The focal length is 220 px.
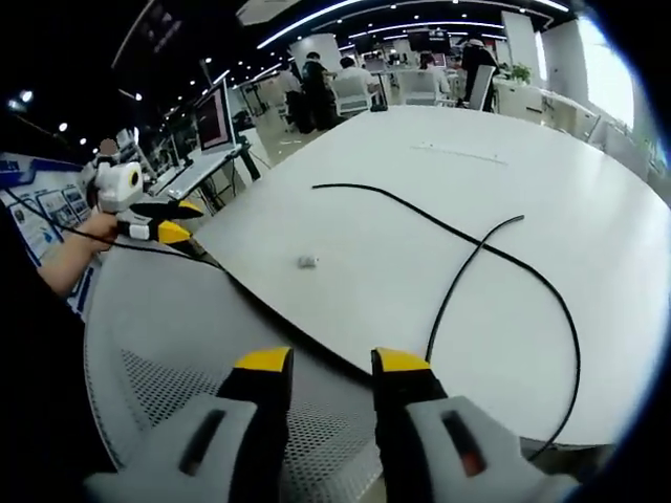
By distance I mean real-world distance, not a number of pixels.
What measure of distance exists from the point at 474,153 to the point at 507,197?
21.5cm

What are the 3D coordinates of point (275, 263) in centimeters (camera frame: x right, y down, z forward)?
(-11.1, 1.8, 39.5)

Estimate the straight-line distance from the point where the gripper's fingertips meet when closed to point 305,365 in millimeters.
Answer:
148

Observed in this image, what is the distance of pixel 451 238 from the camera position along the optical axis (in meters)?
0.320

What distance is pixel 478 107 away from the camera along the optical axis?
32.97 inches

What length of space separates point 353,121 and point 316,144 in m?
0.293

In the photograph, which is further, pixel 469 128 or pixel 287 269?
pixel 469 128

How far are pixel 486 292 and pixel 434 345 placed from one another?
0.103 m

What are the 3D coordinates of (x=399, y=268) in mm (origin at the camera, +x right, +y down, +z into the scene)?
(93, 22, 312)

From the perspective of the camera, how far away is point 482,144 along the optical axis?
0.506 metres

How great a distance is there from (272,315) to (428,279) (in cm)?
24.4

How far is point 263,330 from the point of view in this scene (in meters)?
0.300

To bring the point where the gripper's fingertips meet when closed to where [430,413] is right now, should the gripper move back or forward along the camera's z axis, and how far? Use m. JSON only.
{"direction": "back", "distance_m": 0.075}

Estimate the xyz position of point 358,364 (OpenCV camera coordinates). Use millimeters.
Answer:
(26, 130, 237)

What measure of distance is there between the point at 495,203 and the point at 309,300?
384 mm

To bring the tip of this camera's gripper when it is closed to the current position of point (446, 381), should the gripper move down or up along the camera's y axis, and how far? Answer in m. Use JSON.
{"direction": "down", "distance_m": 0.079}

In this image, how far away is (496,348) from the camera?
0.631ft

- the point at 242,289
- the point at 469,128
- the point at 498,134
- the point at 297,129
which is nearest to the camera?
the point at 242,289

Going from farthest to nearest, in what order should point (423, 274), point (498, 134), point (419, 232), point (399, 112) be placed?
1. point (399, 112)
2. point (498, 134)
3. point (419, 232)
4. point (423, 274)

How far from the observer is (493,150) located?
471 mm

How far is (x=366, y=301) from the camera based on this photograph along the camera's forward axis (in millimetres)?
293

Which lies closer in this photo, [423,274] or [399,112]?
[423,274]

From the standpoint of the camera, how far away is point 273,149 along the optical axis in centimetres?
349.2

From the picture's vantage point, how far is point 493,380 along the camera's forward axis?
0.169 meters

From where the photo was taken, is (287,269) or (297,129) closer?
(287,269)

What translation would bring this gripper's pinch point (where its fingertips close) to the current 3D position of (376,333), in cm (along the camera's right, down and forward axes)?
(4.6, 3.7, 13.2)

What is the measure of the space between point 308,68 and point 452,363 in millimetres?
3737
